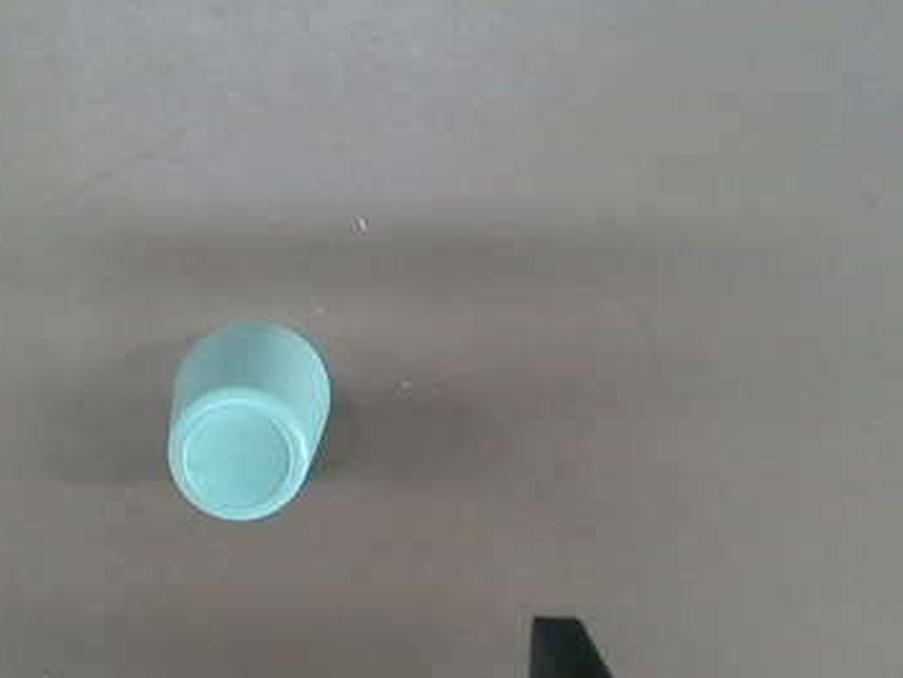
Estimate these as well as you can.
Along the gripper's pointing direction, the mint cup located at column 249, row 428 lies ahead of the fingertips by 22.9 cm.
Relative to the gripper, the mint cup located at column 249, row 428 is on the left.
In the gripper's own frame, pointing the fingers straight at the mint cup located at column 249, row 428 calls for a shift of 1.4 cm to the left and 2.6 cm down.
